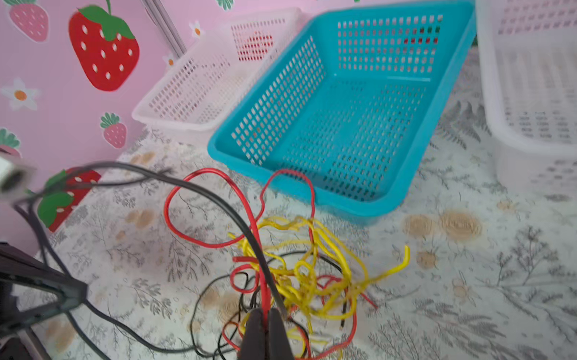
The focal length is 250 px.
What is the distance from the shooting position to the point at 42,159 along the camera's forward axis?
0.520 m

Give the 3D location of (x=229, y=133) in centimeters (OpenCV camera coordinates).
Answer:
(-9.1, -6.5, 36.3)

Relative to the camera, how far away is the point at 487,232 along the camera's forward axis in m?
0.286

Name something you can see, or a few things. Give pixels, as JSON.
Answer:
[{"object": "red strand", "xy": [261, 270]}]

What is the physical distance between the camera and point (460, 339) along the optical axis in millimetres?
241

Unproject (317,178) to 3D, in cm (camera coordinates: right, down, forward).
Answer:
(4.3, -0.2, 38.5)

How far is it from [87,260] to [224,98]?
43.5 centimetres

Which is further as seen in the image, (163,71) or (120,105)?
(163,71)

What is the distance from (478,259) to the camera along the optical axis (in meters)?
0.274

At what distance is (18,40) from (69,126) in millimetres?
177

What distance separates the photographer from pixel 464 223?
0.976ft

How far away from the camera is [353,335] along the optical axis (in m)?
0.262

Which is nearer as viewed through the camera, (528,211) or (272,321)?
(272,321)

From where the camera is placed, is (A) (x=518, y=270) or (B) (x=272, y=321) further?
(A) (x=518, y=270)

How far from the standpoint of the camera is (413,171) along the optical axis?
0.233 metres

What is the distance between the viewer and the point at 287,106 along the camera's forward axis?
1.461 feet

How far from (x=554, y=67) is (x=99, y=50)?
89.3 cm

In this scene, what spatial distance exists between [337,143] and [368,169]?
0.072 metres
